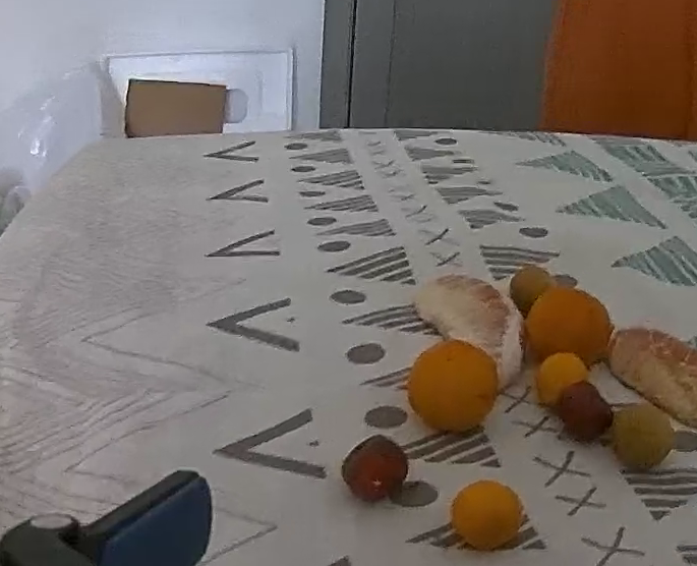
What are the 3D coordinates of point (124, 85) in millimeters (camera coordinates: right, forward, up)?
(-554, 1749, 476)

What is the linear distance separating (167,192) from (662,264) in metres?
0.340

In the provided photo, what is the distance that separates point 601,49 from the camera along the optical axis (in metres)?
0.851

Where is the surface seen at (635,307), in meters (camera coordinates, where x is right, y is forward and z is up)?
(0.161, 0.406, -0.014)

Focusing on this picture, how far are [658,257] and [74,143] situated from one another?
1.457 metres

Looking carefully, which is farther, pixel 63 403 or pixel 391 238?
pixel 391 238

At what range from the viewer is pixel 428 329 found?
386mm

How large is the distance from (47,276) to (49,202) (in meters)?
0.117

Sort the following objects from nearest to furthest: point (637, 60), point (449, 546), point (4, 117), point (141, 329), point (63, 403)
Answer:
point (449, 546) → point (63, 403) → point (141, 329) → point (637, 60) → point (4, 117)

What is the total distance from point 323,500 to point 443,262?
0.197 m

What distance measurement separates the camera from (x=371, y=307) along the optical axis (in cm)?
40.1

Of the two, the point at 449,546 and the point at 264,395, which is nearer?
the point at 449,546

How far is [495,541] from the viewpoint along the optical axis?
0.255 meters

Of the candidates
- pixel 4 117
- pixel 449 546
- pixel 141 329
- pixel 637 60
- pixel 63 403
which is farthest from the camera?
pixel 4 117

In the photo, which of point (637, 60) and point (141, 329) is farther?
point (637, 60)

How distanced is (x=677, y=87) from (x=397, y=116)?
103.0cm

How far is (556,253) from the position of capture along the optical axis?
45.3cm

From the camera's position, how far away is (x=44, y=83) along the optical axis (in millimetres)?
1730

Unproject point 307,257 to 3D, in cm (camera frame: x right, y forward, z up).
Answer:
(-2.4, 44.2, 1.5)

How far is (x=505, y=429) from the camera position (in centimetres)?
32.1

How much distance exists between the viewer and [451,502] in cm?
28.2

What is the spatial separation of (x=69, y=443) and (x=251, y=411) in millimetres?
81

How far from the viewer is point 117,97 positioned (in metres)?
1.737
